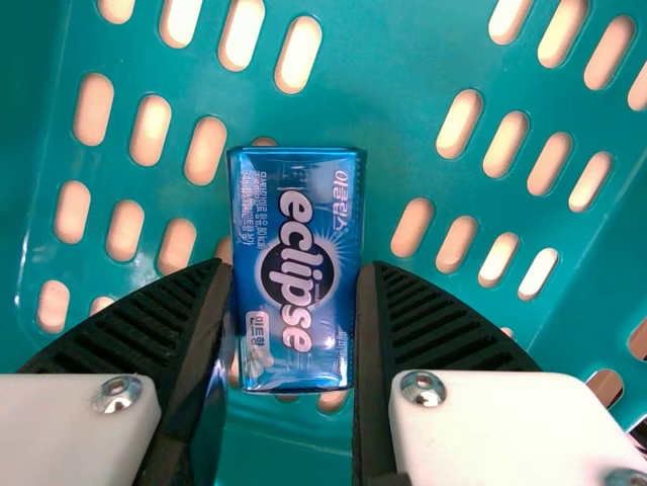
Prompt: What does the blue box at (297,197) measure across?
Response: 3.6 centimeters.

